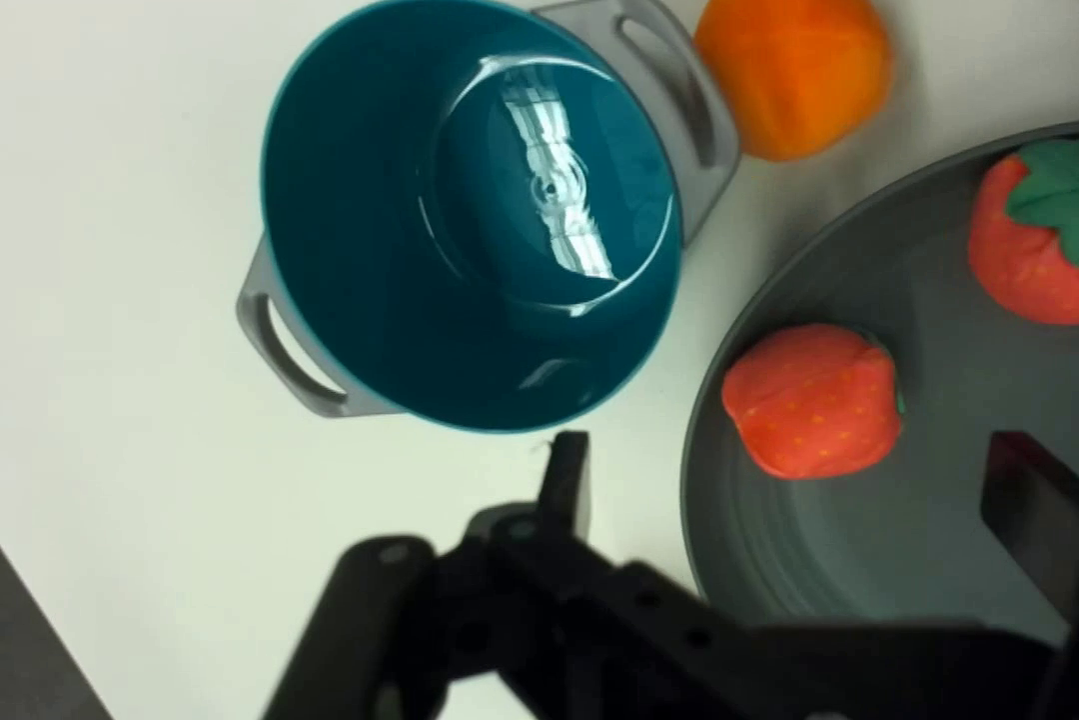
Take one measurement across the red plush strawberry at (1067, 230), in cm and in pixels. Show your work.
Actual size ≈ 4.9 cm
Opposite edges: (1057, 140), (1078, 323)
Size in the image = √((1078 - 1057)² + (323 - 140)²) = 184 px
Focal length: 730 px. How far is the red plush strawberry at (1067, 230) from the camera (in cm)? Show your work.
Depth = focal length × actual size / size in the image = 730 × 4.9 / 184 = 19.4 cm
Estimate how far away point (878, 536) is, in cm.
28.4
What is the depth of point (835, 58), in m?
0.19
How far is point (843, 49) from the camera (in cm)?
19.2
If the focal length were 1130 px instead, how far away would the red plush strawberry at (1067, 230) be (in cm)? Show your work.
Depth = focal length × actual size / size in the image = 1130 × 4.9 / 184 = 30.1 cm
